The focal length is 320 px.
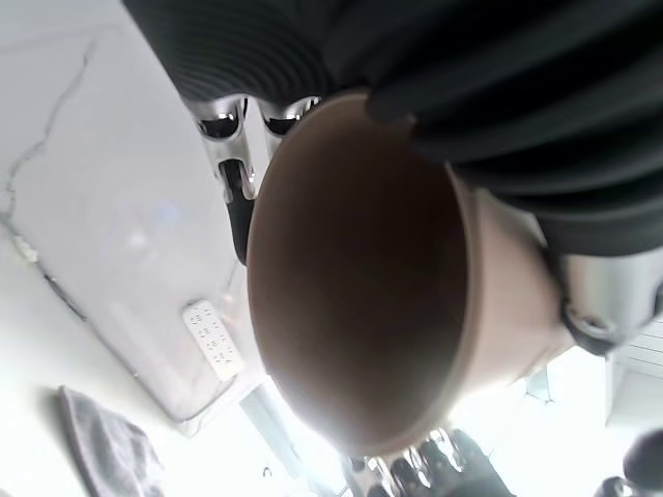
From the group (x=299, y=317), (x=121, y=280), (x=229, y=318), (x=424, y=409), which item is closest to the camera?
(x=424, y=409)

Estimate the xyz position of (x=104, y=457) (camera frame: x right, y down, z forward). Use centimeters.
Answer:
(-20.9, 17.2, 28.9)

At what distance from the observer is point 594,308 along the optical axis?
0.238ft

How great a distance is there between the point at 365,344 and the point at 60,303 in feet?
2.27

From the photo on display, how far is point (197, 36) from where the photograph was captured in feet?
0.24

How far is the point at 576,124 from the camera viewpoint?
0.05m

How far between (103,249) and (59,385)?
1.398 ft

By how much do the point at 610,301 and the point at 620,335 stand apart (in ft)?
0.04

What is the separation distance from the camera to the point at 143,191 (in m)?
0.71

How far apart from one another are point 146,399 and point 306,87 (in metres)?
0.82

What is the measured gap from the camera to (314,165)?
0.11 meters

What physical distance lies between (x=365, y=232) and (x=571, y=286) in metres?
0.07

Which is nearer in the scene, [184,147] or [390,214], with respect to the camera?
[390,214]

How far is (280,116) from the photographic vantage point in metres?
0.11

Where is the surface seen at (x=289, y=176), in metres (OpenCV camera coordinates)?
(-0.016, -0.030, 0.107)

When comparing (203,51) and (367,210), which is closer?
(203,51)

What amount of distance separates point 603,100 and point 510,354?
50 mm

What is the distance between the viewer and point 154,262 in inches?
29.04

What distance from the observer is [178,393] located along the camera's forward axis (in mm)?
798

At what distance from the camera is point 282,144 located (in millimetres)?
97

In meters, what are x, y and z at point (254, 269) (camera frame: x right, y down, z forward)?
(-0.031, 0.001, 0.119)

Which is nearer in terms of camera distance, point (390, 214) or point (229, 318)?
point (390, 214)

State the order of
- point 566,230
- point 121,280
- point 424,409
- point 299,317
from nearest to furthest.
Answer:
1. point 566,230
2. point 424,409
3. point 299,317
4. point 121,280
